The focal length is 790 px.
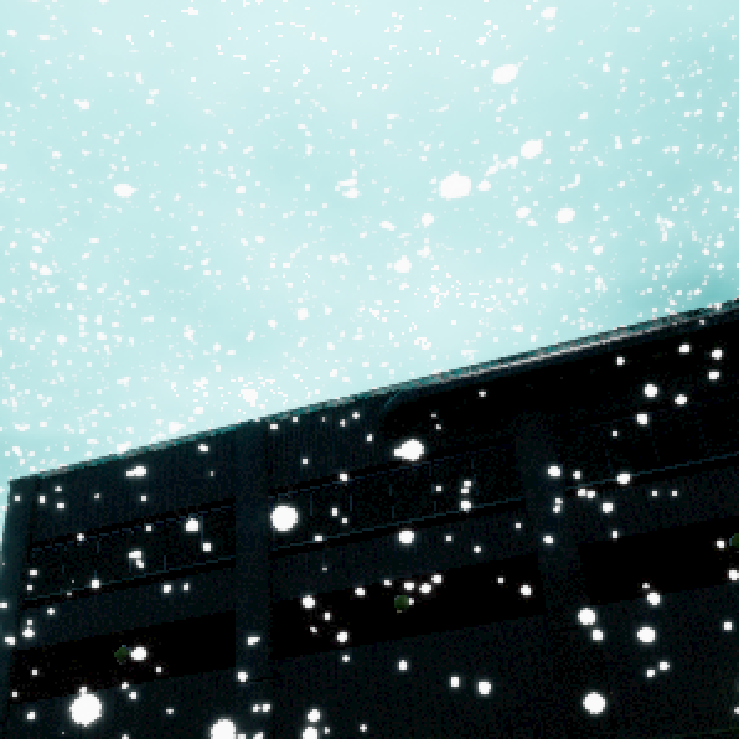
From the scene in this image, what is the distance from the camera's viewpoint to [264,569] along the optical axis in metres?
20.9

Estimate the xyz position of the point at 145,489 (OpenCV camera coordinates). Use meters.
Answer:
(-6.81, 3.84, 23.81)

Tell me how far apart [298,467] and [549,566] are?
7.63m

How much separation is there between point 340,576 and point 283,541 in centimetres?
210

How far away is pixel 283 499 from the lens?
22246 mm

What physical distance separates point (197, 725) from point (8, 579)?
804 cm

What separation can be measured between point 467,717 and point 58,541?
44.3 feet

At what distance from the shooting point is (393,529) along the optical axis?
20.6 meters

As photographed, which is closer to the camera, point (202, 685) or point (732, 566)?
point (732, 566)

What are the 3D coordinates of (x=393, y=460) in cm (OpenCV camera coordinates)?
(63, 267, 2165)

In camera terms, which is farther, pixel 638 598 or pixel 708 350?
pixel 708 350

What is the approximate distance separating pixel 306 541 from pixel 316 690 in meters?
3.89

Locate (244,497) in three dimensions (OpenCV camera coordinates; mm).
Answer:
(-3569, 3812, 22297)

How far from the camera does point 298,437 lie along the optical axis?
23.0 metres

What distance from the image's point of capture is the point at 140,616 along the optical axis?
71.0 feet

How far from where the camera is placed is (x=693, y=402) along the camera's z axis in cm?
1980

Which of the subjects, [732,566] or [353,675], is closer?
[732,566]

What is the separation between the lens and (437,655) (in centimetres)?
1857

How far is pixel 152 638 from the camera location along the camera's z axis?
69.5ft

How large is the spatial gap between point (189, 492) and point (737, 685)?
1509 centimetres

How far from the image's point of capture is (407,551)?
793 inches
